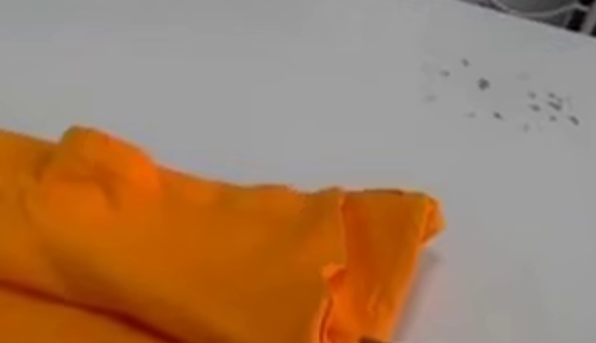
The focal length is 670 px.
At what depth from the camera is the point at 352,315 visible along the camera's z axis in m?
0.307

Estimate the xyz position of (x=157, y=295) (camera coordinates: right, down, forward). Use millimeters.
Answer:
(-62, 54, 285)

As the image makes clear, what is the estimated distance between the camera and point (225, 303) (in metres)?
0.290

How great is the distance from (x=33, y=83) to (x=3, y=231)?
149 millimetres

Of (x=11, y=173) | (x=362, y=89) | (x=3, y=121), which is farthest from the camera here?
(x=362, y=89)

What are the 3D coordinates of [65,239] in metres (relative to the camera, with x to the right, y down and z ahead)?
(-0.106, 0.031, 0.296)

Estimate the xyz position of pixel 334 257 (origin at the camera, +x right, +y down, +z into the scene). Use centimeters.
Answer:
(1.7, 4.2, 32.1)

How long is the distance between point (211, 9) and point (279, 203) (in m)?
0.242

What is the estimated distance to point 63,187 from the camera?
0.323 metres

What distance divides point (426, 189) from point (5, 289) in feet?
0.800

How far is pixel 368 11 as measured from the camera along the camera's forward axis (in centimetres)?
58.5

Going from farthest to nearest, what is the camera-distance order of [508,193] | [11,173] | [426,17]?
1. [426,17]
2. [508,193]
3. [11,173]

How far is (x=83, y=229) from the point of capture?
1.015 feet

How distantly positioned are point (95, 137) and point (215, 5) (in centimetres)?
23.5

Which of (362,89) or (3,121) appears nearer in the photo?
(3,121)

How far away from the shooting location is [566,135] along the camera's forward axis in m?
0.492

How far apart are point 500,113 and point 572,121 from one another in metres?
0.059

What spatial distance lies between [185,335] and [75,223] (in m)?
0.081

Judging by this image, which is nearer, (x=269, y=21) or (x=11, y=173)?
(x=11, y=173)

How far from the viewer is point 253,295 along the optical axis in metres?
0.298

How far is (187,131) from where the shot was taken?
0.403 metres

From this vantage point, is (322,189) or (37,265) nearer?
(37,265)

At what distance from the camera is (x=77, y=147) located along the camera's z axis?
33.3 centimetres
